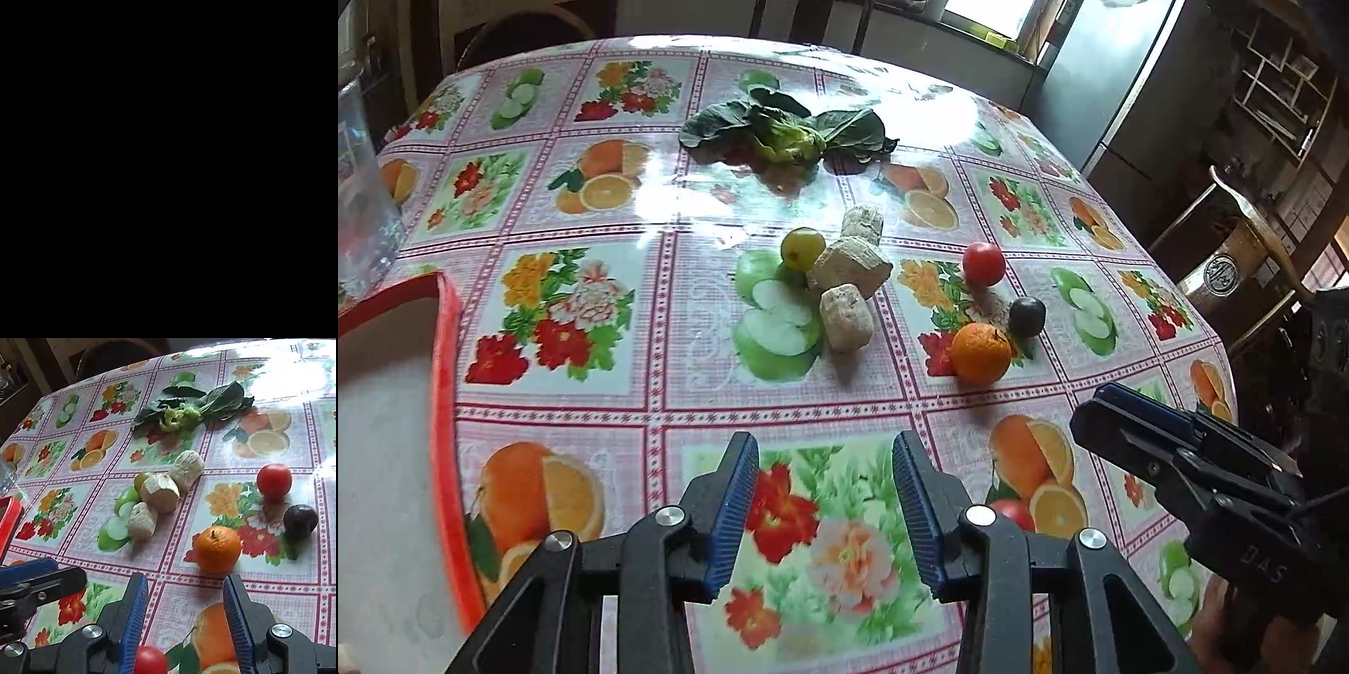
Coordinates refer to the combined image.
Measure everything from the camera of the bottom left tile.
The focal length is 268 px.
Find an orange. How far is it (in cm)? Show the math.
Location: (217, 550)
Edge pixels: (210, 574), (221, 526)
Span in pixels = √((221 - 210)² + (574 - 526)²) = 49 px
True span ≈ 3.6 cm
Distance = focal length · true span / span in pixels = 268 · 3.6 / 49 = 19.7 cm
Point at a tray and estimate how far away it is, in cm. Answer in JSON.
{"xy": [13, 526], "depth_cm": 31.6}
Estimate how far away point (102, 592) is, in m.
0.215
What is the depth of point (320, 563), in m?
0.174
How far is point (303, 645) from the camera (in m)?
0.069
